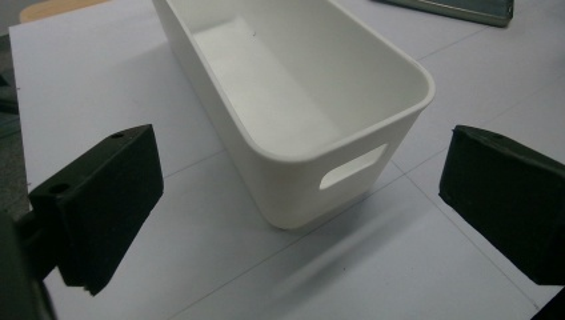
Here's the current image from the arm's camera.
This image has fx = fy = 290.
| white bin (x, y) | (347, 143) |
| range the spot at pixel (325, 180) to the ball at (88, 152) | ball not found |
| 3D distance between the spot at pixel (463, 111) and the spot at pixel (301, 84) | 5.7 inches |
